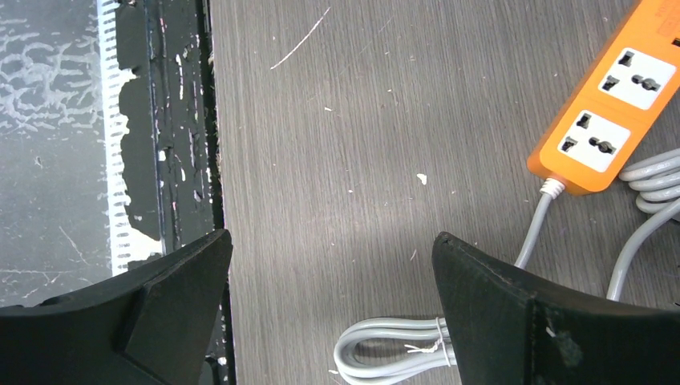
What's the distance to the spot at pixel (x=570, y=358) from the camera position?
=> 0.062 m.
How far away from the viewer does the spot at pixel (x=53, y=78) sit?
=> 0.402 m.
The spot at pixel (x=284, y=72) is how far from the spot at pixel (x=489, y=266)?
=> 0.286 m.
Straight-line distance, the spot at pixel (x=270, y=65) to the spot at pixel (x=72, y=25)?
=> 0.262 m.
